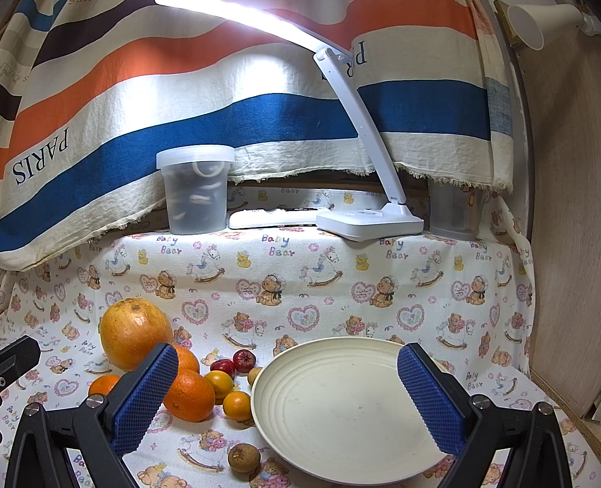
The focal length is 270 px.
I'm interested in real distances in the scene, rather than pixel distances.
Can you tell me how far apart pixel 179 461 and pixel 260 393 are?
0.098 m

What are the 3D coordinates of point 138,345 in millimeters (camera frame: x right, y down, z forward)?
(-160, 98, 212)

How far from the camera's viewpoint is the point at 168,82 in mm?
294

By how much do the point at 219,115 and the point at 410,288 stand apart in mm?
347

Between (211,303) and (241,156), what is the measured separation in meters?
0.192

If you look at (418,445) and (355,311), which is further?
(355,311)

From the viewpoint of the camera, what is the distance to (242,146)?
0.325 metres

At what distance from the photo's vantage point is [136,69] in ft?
0.787

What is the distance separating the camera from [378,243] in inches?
11.49

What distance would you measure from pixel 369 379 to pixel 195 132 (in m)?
0.396

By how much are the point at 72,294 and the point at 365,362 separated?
1.436 feet

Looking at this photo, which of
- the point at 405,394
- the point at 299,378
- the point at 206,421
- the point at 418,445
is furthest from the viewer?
the point at 299,378

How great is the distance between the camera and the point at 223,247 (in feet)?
0.948

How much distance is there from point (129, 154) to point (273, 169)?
187mm

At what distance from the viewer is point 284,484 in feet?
0.419

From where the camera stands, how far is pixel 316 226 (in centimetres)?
34.4

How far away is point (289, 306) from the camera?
29.8cm

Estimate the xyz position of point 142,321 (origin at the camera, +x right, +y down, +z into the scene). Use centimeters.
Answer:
(-15.9, 7.6, 22.4)

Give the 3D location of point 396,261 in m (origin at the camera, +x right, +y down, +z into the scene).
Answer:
(0.112, 0.019, 0.293)

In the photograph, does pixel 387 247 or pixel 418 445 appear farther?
pixel 387 247

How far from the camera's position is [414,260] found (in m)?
0.293

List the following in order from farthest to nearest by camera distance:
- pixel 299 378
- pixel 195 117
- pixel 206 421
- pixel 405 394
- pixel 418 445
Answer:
pixel 195 117 > pixel 299 378 > pixel 405 394 > pixel 206 421 > pixel 418 445
